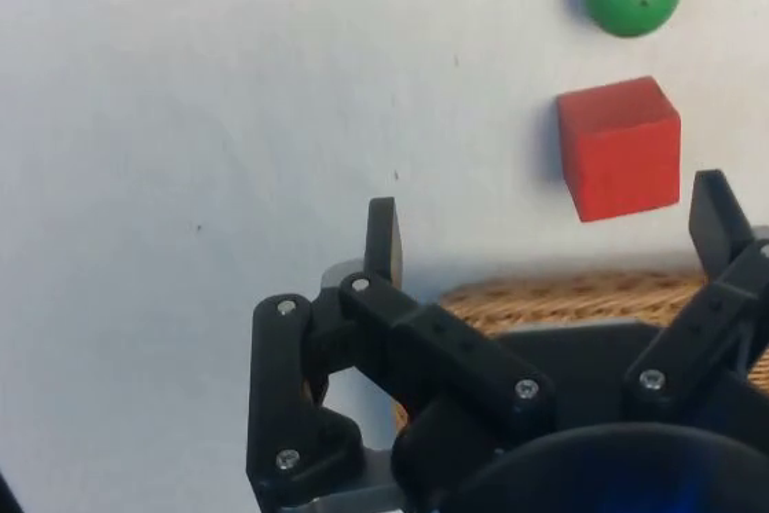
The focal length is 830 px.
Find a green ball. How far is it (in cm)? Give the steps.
Pixel: (630, 0)
Edges: (582, 6), (677, 6)
Apparent size = 677 - 582 = 95 px
Physical size: about 4.1 cm
Depth = focal length * physical size / apparent size = 830 * 4.1 / 95 = 35.8 cm
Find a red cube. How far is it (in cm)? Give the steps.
Pixel: (618, 149)
Edges: (610, 84), (634, 214)
Apparent size = sqrt((634 - 610)^2 + (214 - 84)^2) = 132 px
Physical size: about 6.7 cm
Depth = focal length * physical size / apparent size = 830 * 6.7 / 132 = 42.1 cm
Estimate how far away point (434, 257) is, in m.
0.488
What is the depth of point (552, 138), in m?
0.447
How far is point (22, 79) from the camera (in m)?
0.406
